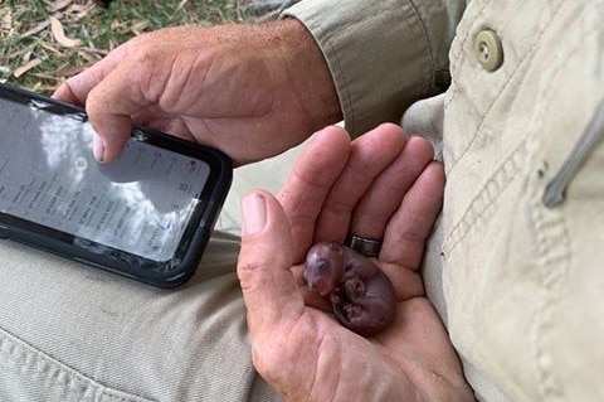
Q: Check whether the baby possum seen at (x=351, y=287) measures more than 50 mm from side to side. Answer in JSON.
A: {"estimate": false}
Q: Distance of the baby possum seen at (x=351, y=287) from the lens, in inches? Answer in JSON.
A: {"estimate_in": 28.6}
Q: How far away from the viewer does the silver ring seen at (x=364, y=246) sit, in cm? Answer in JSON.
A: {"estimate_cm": 76.7}
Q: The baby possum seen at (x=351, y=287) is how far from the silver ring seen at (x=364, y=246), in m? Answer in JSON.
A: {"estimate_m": 0.047}
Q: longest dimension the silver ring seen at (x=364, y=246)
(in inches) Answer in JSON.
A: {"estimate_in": 0.8}
